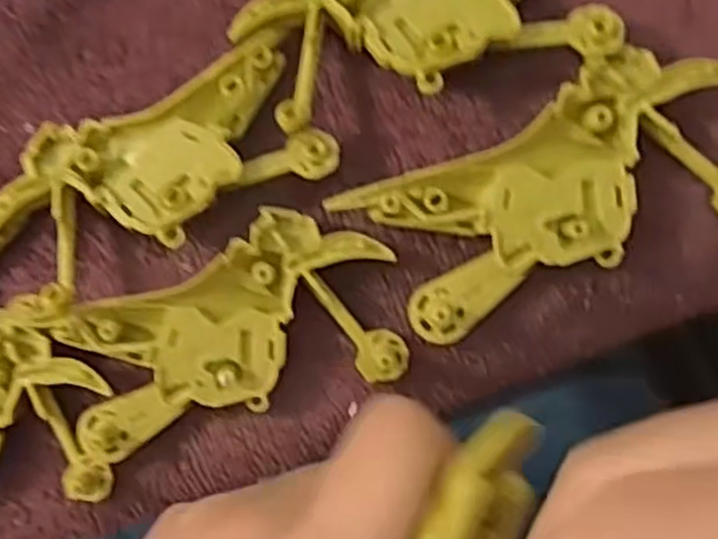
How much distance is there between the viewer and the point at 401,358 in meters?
0.231

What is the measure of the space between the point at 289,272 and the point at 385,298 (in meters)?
0.029

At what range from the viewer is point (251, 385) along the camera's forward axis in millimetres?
226

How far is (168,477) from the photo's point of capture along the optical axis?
237mm

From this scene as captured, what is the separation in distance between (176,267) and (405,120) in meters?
0.081

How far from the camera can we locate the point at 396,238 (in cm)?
23.2

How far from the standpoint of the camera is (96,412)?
228 mm

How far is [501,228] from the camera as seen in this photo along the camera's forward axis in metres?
0.223

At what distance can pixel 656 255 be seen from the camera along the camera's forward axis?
234 millimetres

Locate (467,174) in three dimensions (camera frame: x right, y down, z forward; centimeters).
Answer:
(2.9, -2.6, 22.5)

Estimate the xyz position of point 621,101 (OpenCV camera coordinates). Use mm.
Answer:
(68, -45, 222)

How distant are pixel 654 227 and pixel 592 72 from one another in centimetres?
4.6

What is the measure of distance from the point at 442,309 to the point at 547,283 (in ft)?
0.097

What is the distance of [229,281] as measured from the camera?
0.740 ft

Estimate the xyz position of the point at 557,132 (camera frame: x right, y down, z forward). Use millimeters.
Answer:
(52, -38, 224)

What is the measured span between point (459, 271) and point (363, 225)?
0.030 m

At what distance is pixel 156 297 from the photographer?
224mm
